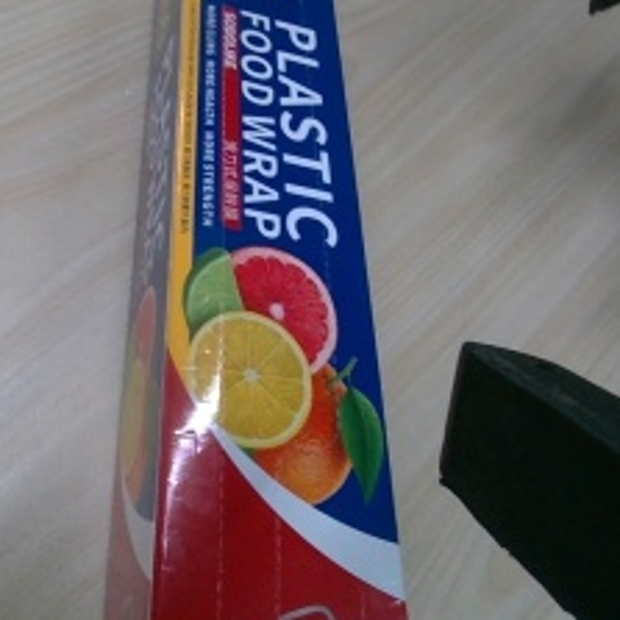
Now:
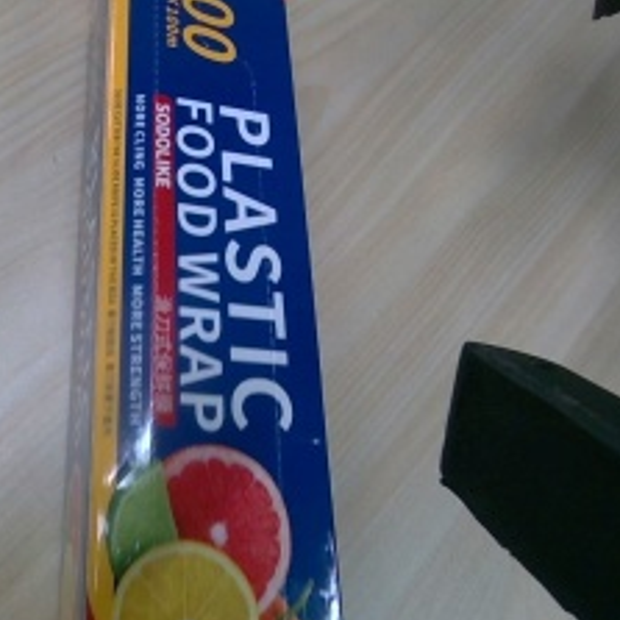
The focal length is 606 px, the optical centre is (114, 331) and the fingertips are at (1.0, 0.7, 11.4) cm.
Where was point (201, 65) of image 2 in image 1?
out of view
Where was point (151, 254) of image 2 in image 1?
[220, 114]
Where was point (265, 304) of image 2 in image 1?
[313, 159]
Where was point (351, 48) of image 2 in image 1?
[378, 33]
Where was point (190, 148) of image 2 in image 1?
[251, 45]
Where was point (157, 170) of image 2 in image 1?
[225, 56]
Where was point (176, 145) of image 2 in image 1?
[240, 41]
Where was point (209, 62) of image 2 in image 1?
out of view
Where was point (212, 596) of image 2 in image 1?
[271, 355]
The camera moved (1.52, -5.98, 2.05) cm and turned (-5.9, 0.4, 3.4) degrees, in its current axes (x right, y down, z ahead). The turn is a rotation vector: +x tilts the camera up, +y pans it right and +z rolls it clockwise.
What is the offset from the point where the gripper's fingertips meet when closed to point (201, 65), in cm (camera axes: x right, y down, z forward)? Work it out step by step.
In image 1: out of view, so can't triangulate
Depth ≈ 15.9 cm
Right of the camera = (x - centre x) * depth / focal length = (201 - 114) * 15.9 / 606 = 2.3 cm
Down from the camera = (y - centre y) * depth / focal length = (65 - 331) * 15.9 / 606 = -7.0 cm
From the fingertips = (right, down, depth) - fingertips = (2.3, -7.0, 15.9) - (1.0, 0.7, 11.4) = (1.3, -7.7, 4.5) cm
Would the fingertips close on that exact spot? no
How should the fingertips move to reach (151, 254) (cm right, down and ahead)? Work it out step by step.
In image 1: (220, 114)
Lens distortion: small
With the camera's turn undone = (220, 114) rotated by (5.9, -0.4, -3.4) degrees = (205, 35)
Disparity in y = 35 - 254 = -219 px
Pixels from centre = 35 - 331 = -296 px
Depth = (focal length * move down - pixels from centre * move ahead) / disparity = (606 * (-5.98) - (-296) * 2.05) / (-219) = (-3623.88 - (-606.8)) / (-219) = -3017.08 / (-219) = 13.8 cm
Right of the camera = (x - centre x) * depth / focal length = (151 - 114) * 13.8 / 606 = 0.8 cm
Down from the camera = (y - centre y) * depth / focal length = (254 - 331) * 13.8 / 606 = -1.8 cm
From the fingertips = (right, down, depth) - fingertips = (0.8, -1.8, 13.8) - (1.0, 0.7, 11.4) = (-0.2, -2.5, 2.4) cm
Would the fingertips close on that exact spot? no
